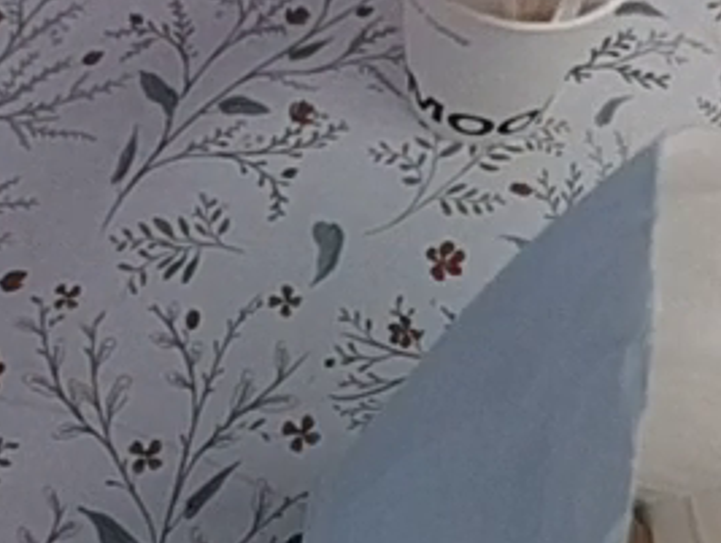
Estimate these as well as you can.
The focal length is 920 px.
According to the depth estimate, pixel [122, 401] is 0.360 meters from the camera.
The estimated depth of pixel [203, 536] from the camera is 0.341 meters.
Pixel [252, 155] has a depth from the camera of 0.399 meters.
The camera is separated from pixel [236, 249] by 0.383 meters.
